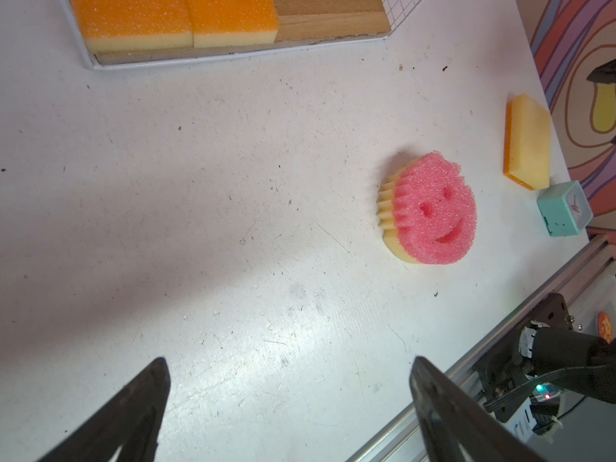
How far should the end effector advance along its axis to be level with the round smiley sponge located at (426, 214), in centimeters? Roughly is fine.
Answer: around 17 cm
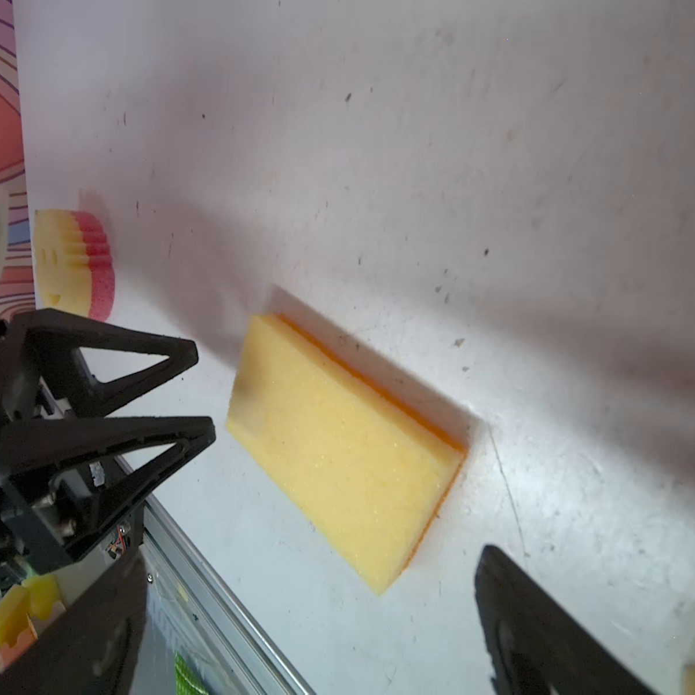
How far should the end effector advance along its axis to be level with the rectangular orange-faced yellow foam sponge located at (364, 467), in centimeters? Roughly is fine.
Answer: around 6 cm
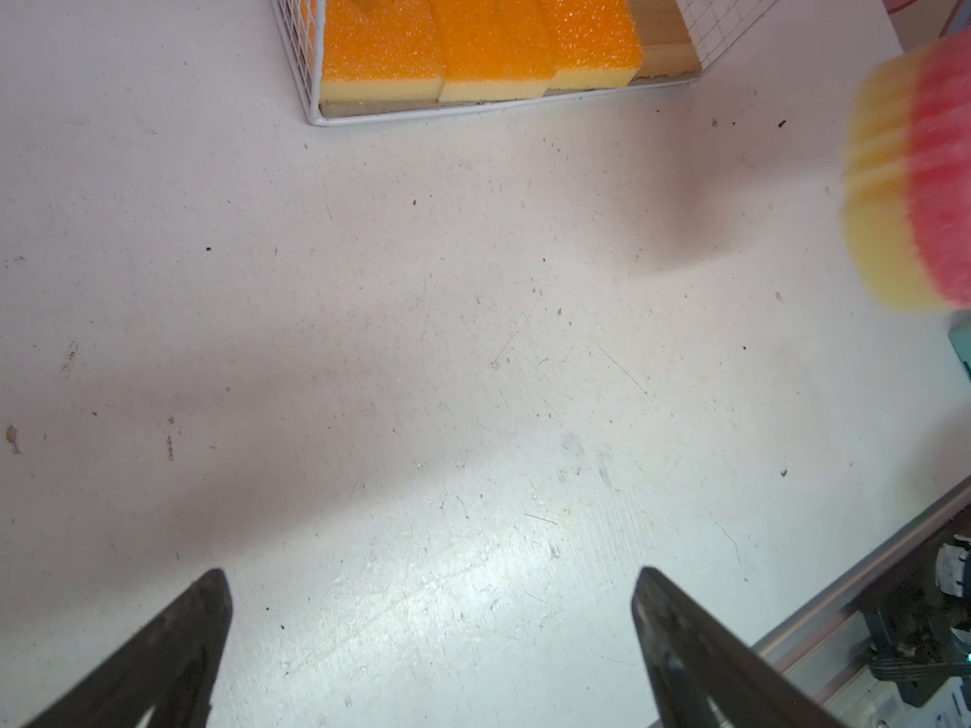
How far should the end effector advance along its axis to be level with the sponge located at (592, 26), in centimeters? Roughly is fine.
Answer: around 25 cm
